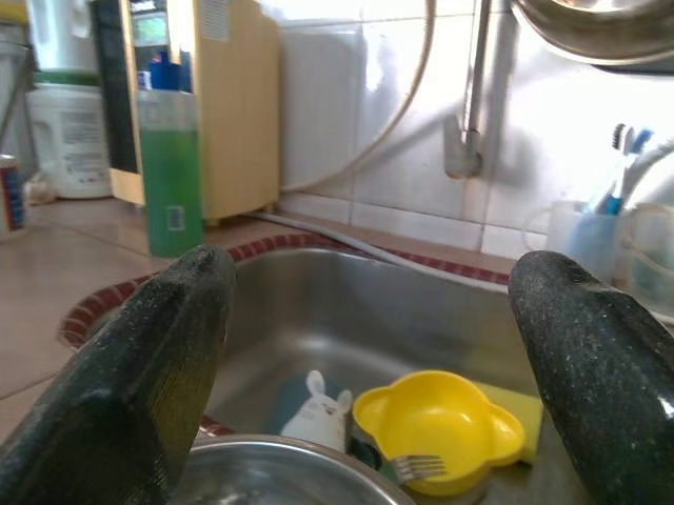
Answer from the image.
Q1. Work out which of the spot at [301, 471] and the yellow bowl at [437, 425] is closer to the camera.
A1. The spot at [301, 471]

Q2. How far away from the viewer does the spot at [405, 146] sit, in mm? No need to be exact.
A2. 566 millimetres

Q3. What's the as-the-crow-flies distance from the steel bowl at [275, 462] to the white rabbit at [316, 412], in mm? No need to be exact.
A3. 204 millimetres

